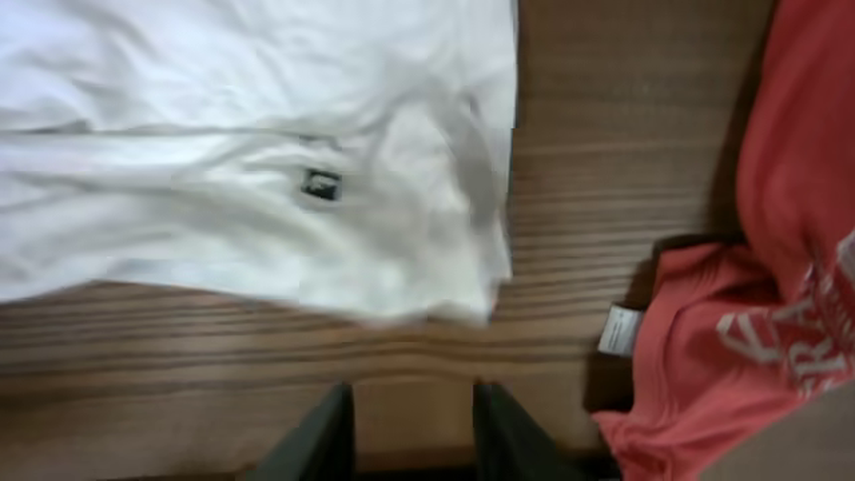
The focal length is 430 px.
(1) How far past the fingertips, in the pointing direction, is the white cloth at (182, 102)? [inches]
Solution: In the gripper's forward direction, the gap from the tips to the white cloth at (182, 102) measures 6 inches.
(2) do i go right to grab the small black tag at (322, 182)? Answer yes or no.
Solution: No.
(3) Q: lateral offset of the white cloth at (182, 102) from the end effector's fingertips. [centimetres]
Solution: I need to move sideways to line up with the white cloth at (182, 102), and the move is 12 centimetres left.
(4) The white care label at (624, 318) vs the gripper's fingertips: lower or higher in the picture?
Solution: The white care label at (624, 318) is higher in the picture.
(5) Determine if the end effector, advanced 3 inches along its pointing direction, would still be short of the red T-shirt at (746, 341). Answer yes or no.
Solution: Yes.
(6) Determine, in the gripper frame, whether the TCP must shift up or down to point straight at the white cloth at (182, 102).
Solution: In the gripper's frame, pointing straight at the white cloth at (182, 102) requires the gripper to move up.
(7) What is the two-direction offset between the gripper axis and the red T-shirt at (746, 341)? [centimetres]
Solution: To line the gripper up with the red T-shirt at (746, 341) in its own frame, it should move 19 centimetres right and 9 centimetres down.
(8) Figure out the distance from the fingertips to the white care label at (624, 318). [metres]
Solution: Right now, the white care label at (624, 318) is 0.21 metres from the gripper tips.
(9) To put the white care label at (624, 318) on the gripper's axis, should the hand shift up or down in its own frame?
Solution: For pointing at the white care label at (624, 318), the required vertical shift in gripper coordinates is down.
